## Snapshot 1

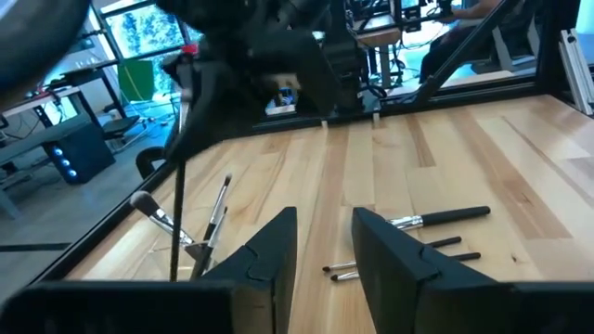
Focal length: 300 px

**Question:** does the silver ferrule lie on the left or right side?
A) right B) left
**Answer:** A

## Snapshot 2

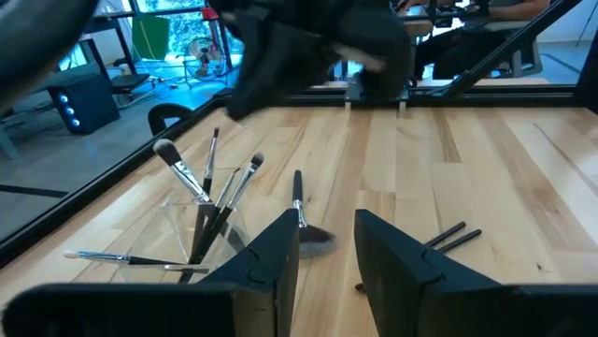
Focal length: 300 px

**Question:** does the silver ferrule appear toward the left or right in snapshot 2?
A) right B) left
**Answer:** B

